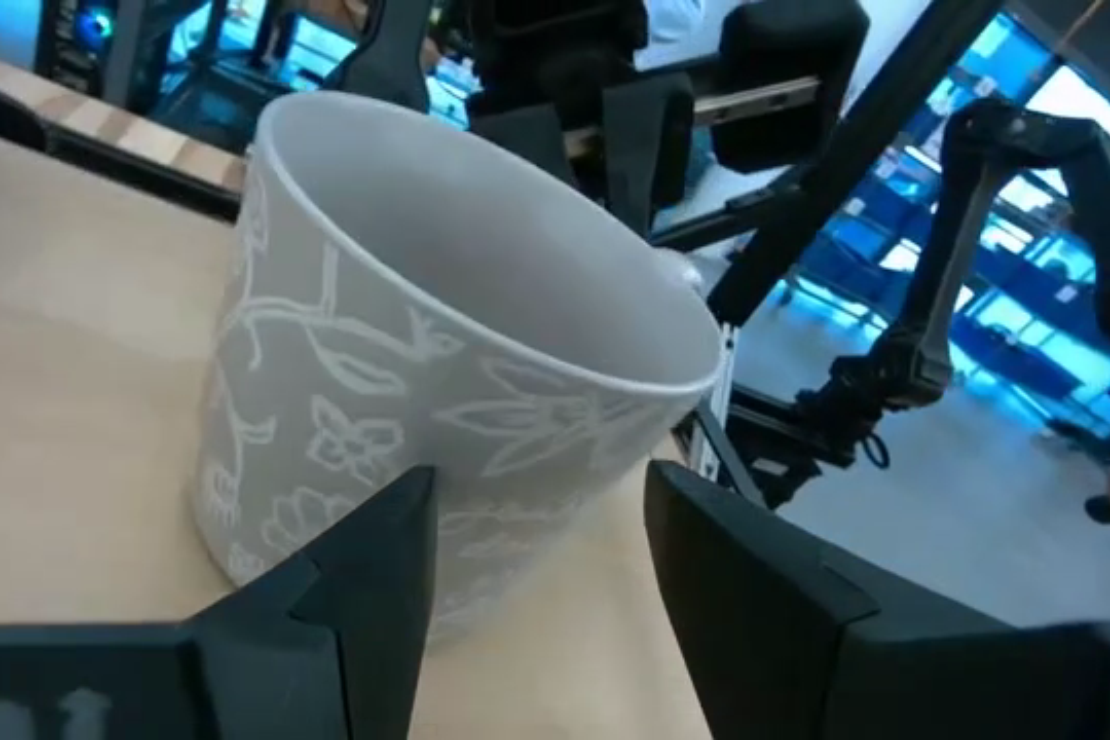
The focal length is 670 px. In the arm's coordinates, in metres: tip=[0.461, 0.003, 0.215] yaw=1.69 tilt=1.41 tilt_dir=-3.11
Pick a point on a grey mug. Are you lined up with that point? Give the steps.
Grey mug: pixel (451, 391)
Where the gripper would land if lowered vertically: (538, 493)
Gap right in the image ≈ -0.021 m
Gap up in the image ≈ 0.002 m
Image right, in the arm's axes = (cos(yaw), sin(yaw)) = (cos(1.69), sin(1.69)) = (-0.119, 0.993)
Image up, in the arm's axes = (-sin(yaw), cos(yaw)) = (-0.993, -0.119)
Move = gap right × image right + gap up × image up = -0.021 × (-0.119, 0.993) + 0.002 × (-0.993, -0.119) = (0.001, -0.021) m
New position = tip + move = (0.461, 0.003) + (0.001, -0.021) = (0.462, -0.018) m
Length of the move = √(0.001² + (-0.021)²) = 0.021 m
Lined up (within 0.02 m)? 0.021 ≥ 0.02, so no
